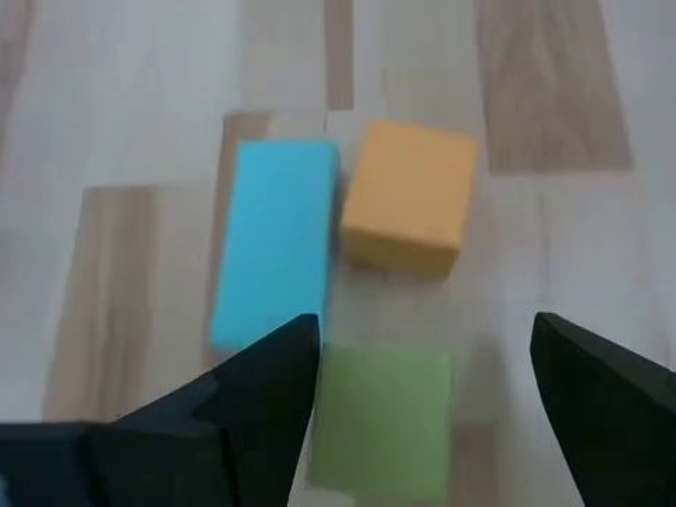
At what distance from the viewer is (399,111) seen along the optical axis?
0.152 metres

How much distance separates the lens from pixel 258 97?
16.0cm

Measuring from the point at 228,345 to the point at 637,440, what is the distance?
0.298 ft

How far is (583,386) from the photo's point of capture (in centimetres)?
7.8

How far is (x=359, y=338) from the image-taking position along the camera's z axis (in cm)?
13.0

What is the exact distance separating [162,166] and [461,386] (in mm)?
117

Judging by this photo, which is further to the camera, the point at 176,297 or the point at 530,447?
the point at 176,297

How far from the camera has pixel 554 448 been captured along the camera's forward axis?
0.114 metres

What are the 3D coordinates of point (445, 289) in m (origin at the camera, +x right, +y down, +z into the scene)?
(0.032, 0.011, 0.131)

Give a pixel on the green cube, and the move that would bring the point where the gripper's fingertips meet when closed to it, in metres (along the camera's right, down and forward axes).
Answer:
(382, 420), offset (-0.012, 0.017, -0.010)

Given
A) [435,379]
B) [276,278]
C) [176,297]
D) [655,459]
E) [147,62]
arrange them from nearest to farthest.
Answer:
1. [655,459]
2. [435,379]
3. [276,278]
4. [176,297]
5. [147,62]

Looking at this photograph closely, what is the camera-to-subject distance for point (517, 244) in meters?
0.132

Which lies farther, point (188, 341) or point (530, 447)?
point (188, 341)

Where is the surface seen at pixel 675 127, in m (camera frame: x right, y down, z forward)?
(0.111, -0.042, 0.138)

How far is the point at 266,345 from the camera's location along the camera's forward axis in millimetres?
87

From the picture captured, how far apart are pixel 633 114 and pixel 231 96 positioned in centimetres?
13.6

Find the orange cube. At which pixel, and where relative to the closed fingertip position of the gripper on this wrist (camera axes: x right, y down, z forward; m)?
(409, 190), offset (-0.005, -0.034, 0.003)

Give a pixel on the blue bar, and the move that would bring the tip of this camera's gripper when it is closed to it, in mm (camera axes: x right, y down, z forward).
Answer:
(273, 235), offset (-39, -24, 18)

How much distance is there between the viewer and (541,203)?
135mm

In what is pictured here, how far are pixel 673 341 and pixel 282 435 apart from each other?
0.111 meters
